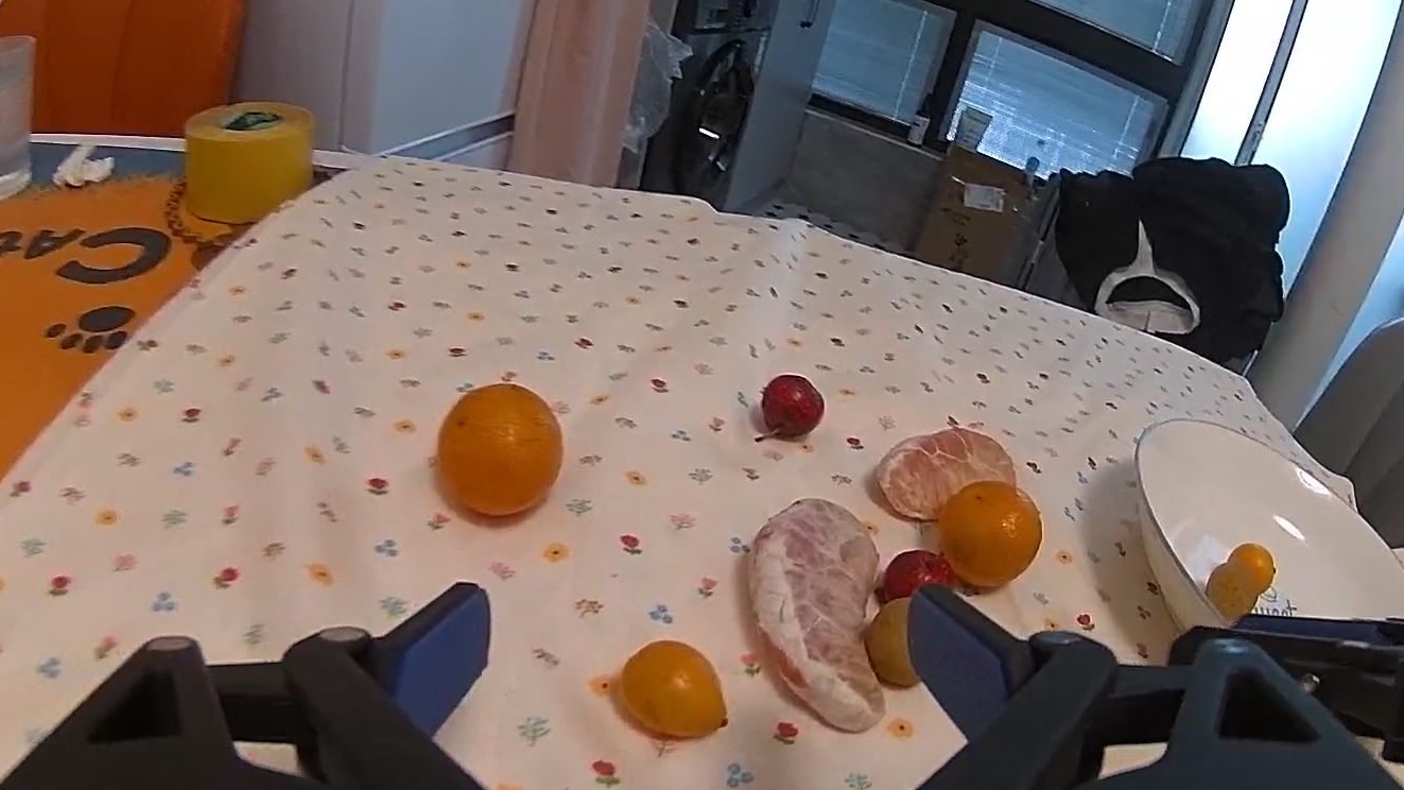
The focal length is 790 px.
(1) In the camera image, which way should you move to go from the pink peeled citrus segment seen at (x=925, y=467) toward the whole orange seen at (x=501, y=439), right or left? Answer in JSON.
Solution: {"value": "left"}
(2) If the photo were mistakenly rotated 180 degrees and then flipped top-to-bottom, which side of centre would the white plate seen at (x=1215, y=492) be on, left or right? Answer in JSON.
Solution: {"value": "left"}
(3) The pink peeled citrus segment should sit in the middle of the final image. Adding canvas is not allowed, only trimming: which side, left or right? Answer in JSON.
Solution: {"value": "left"}
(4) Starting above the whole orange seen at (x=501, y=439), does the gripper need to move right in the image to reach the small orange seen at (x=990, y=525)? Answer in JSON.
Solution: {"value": "yes"}
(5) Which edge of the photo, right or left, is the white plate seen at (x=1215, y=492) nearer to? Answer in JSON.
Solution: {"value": "right"}
